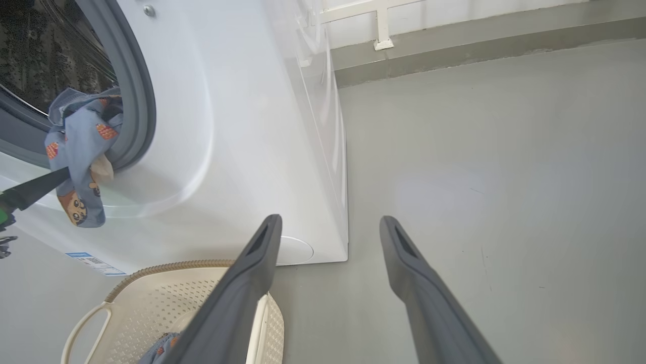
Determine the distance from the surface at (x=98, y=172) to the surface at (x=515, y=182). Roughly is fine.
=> 0.69 m.
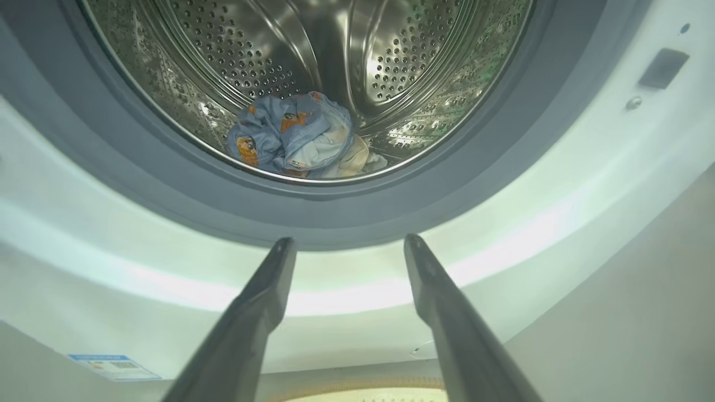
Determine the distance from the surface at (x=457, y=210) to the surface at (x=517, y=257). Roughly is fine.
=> 0.08 m.
